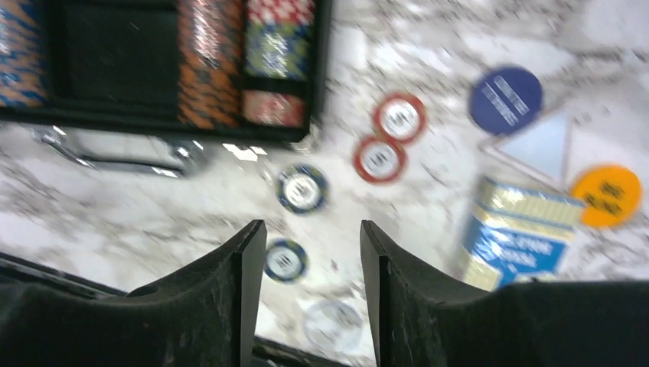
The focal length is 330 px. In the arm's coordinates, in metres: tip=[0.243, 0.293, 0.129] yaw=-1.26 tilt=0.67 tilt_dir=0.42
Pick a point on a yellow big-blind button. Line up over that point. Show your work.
Yellow big-blind button: at (607, 187)
Spot straight below the gripper: (333, 179)
Gap right in the picture ≈ 0.203 m
Gap up in the picture ≈ -0.004 m
Picture right, in the arm's axes = (cos(yaw), sin(yaw)) = (cos(-1.26), sin(-1.26)) = (0.306, -0.952)
Picture up, in the arm's axes = (-sin(yaw), cos(yaw)) = (0.952, 0.306)
Move = gap right × picture right + gap up × picture up = 0.203 × (0.306, -0.952) + (-0.004) × (0.952, 0.306) = (0.058, -0.194) m
New position = tip + move = (0.243, 0.293) + (0.058, -0.194) = (0.301, 0.099) m
Length of the move = √(0.058² + (-0.194)²) = 0.202 m
Lined up before the move (within 0.02 m)? 0.202 ≥ 0.02, so no
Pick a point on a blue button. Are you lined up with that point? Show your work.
Blue button: at (507, 93)
Spot straight below the gripper: (333, 179)
Gap right in the picture ≈ 0.122 m
Gap up in the picture ≈ 0.064 m
Picture right, in the arm's axes = (cos(yaw), sin(yaw)) = (cos(-1.26), sin(-1.26)) = (0.306, -0.952)
Picture up, in the arm's axes = (-sin(yaw), cos(yaw)) = (0.952, 0.306)
Move = gap right × picture right + gap up × picture up = 0.122 × (0.306, -0.952) + 0.064 × (0.952, 0.306) = (0.098, -0.097) m
New position = tip + move = (0.243, 0.293) + (0.098, -0.097) = (0.341, 0.196) m
Length of the move = √(0.098² + (-0.097)²) = 0.138 m
Lined up (within 0.02 m)? 0.138 ≥ 0.02, so no
